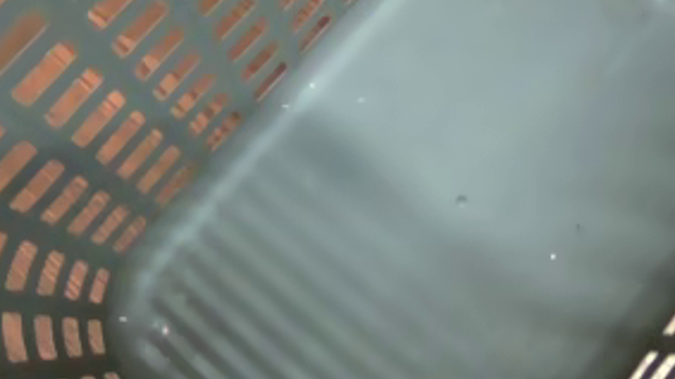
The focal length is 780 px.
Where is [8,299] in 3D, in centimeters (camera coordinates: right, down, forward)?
(-11.8, 3.9, 28.7)

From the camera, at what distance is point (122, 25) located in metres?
0.239

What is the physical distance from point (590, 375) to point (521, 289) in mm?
47

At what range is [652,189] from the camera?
0.354 metres

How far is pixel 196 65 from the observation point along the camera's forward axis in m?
0.302

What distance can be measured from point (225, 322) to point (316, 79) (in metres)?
0.122

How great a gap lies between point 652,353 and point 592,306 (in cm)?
3.2

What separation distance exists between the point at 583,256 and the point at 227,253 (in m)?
0.163

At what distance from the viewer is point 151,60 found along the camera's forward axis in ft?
0.925

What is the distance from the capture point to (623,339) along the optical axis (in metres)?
0.342

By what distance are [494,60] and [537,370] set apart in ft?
0.481

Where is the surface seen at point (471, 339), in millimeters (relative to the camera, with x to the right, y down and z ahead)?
(60, 66, 347)

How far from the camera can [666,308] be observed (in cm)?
34.4

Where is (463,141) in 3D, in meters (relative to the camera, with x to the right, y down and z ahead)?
(0.060, -0.023, 0.366)

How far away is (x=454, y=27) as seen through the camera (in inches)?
14.90

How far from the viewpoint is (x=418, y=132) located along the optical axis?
0.369 m

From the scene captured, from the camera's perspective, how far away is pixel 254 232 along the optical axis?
365mm

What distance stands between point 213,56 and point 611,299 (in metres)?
0.204
